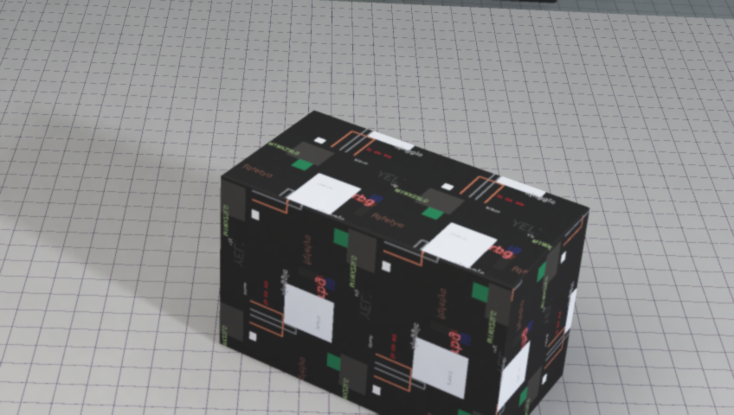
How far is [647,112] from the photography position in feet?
2.672

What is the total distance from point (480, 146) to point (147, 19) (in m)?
0.225

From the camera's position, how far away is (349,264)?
22.20 inches

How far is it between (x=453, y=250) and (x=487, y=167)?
217mm

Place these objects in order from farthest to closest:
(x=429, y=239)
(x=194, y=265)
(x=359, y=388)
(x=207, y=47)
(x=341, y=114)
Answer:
(x=207, y=47), (x=341, y=114), (x=194, y=265), (x=359, y=388), (x=429, y=239)

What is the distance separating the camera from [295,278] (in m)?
0.582

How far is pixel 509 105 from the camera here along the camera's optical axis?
813mm

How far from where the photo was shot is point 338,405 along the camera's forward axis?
0.596 meters

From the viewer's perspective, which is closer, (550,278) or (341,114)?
(550,278)

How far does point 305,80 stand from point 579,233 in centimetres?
28.4

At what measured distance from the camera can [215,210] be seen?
70.9 centimetres

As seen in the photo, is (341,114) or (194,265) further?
(341,114)

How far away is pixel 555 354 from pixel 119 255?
0.202 meters

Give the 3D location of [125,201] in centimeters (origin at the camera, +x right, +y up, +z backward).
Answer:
(-11.3, 0.3, -71.1)

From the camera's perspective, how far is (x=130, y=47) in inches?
33.21

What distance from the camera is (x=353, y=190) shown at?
1.885 ft

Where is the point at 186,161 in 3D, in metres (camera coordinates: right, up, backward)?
(-0.089, 0.023, -0.745)
